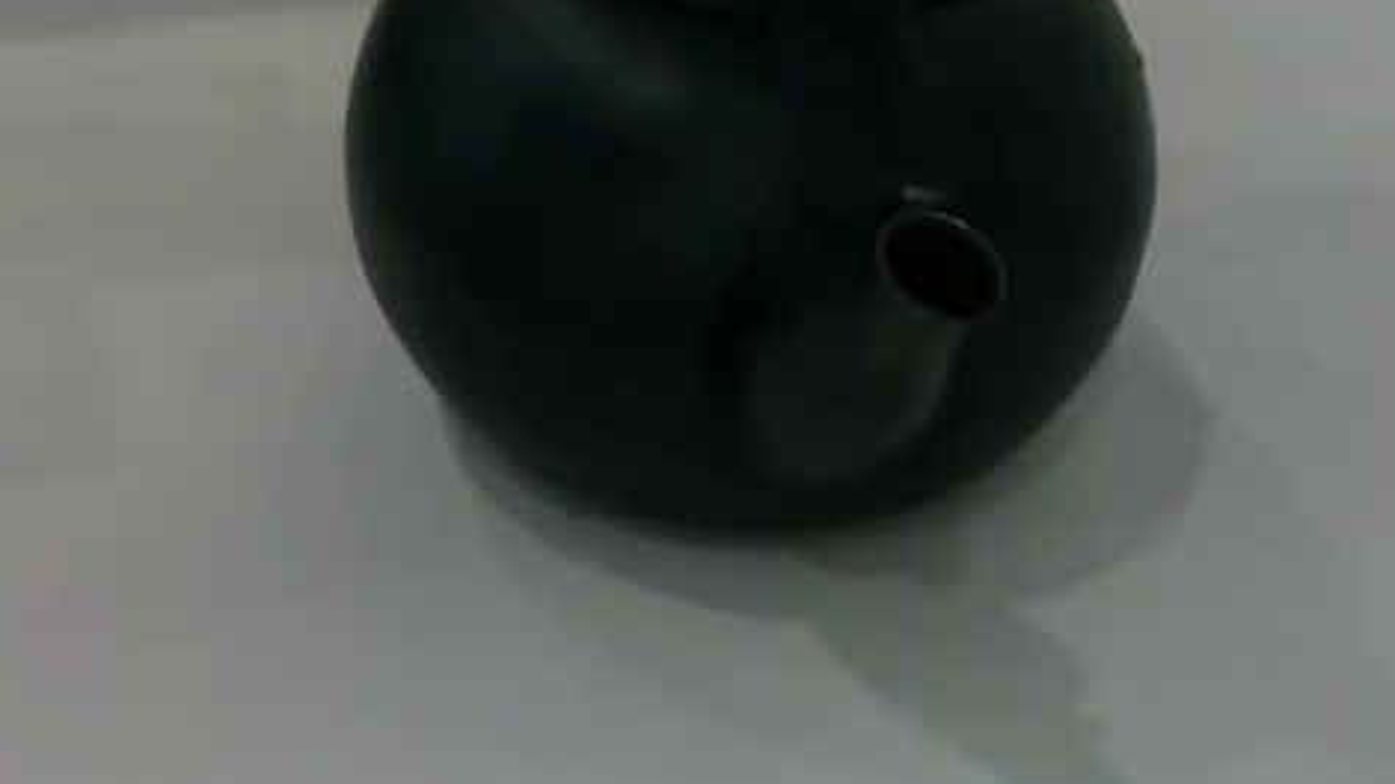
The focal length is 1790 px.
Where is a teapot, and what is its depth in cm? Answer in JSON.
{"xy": [698, 209], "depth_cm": 24.2}
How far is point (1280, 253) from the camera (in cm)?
37.8
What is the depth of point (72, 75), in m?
0.405
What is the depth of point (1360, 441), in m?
0.331
